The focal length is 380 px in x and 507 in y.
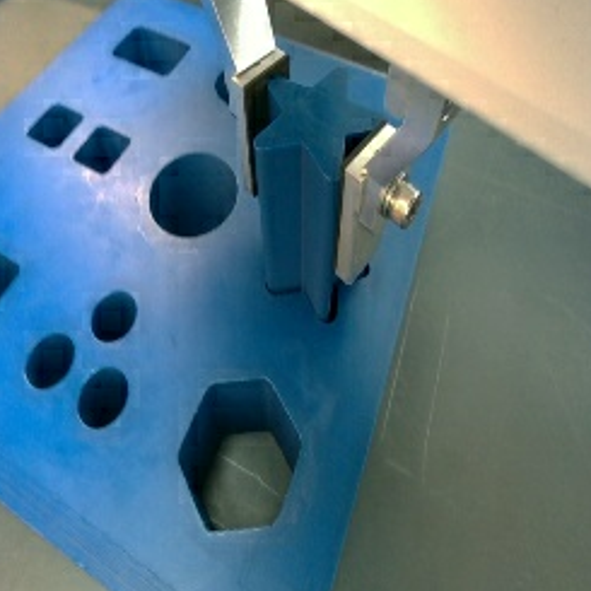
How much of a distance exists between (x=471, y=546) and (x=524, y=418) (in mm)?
59

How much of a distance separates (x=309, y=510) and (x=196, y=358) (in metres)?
0.060

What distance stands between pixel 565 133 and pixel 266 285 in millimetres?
114

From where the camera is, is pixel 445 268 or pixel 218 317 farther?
pixel 445 268

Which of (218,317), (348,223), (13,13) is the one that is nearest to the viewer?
(348,223)

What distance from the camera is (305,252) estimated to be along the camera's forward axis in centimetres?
13.4

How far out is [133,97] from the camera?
210 millimetres

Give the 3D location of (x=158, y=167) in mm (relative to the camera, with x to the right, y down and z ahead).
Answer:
(-70, -49, 188)

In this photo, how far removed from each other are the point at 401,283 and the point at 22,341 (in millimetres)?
157

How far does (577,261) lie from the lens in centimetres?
23.6

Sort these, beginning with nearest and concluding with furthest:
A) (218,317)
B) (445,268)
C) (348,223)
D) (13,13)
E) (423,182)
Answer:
(348,223), (218,317), (423,182), (445,268), (13,13)

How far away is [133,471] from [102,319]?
5.5 cm

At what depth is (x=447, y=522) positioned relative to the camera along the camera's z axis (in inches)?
6.76

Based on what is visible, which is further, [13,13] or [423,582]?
[13,13]

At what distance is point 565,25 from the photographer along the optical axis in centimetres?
6.1

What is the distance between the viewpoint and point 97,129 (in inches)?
7.84

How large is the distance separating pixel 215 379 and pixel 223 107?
0.122 m

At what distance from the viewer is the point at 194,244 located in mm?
169

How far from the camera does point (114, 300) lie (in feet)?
0.522

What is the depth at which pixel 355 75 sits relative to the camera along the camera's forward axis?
22.4 centimetres

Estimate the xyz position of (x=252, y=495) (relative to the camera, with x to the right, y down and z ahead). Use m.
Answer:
(-0.020, 0.070, 0.174)

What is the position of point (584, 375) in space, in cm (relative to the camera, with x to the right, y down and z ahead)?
(15.6, 3.2, 20.4)

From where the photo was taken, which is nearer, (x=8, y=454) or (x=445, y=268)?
(x=8, y=454)
